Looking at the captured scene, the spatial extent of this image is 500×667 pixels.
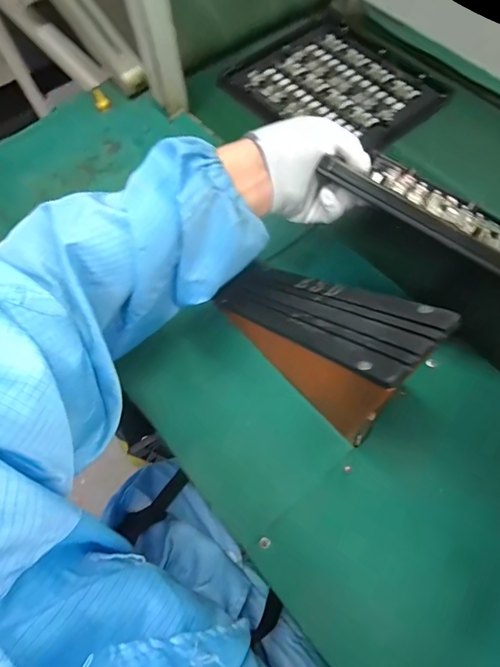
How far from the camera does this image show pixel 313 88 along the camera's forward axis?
658 mm

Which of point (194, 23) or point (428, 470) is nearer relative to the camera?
point (428, 470)

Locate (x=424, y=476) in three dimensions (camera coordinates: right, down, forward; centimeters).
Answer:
(21.6, 17.7, 44.3)

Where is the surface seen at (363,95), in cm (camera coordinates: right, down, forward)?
(19.3, -40.3, 64.2)

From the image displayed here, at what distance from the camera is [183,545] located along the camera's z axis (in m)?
0.451

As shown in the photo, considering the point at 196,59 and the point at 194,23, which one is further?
the point at 194,23

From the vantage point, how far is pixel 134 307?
33.0cm

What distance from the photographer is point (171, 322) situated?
16.98 inches

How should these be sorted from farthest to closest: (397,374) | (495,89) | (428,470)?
(495,89)
(428,470)
(397,374)

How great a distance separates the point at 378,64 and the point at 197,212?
0.603 m

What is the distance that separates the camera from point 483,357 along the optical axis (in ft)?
1.480

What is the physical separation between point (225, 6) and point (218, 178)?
2.407 ft

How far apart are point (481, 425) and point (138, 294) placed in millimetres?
407

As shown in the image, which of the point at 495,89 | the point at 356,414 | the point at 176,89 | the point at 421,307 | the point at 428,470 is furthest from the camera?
the point at 495,89

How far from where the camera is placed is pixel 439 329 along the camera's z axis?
254 millimetres

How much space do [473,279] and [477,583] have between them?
34.3 cm

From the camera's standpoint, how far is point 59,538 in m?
0.194

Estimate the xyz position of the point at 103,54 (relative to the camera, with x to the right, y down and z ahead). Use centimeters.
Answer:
(-31.5, -60.1, 84.2)

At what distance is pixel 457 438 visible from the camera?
43.7 cm

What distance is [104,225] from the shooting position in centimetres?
28.3

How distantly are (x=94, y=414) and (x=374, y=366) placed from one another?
0.707 feet

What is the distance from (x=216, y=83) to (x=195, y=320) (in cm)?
48.6

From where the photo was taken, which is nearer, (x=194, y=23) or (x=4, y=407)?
(x=4, y=407)
